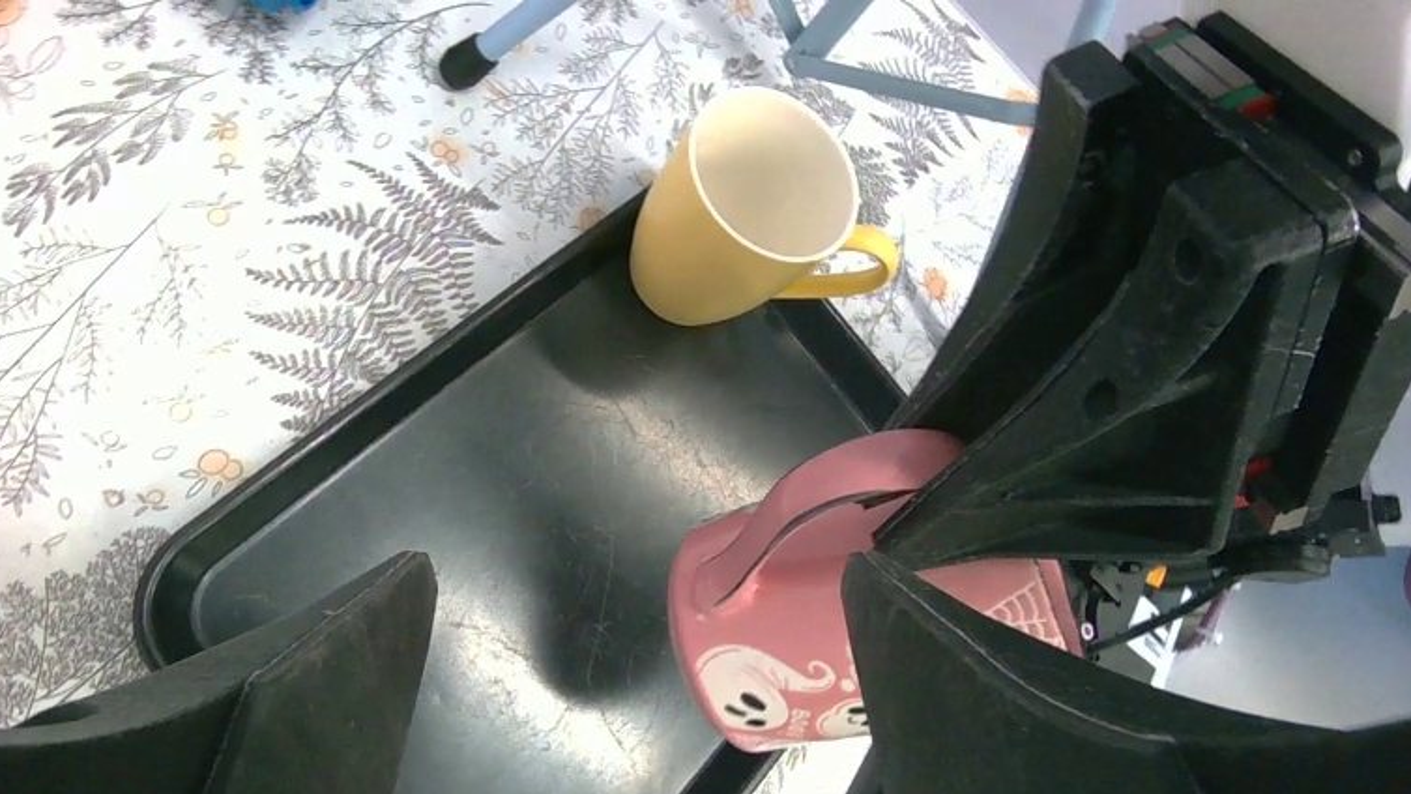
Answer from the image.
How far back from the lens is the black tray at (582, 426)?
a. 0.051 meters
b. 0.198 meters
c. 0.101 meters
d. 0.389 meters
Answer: d
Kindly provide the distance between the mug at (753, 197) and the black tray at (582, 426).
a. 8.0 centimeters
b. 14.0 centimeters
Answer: b
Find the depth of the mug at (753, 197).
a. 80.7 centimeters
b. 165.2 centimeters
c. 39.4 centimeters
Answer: c
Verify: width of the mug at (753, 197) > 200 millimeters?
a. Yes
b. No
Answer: b
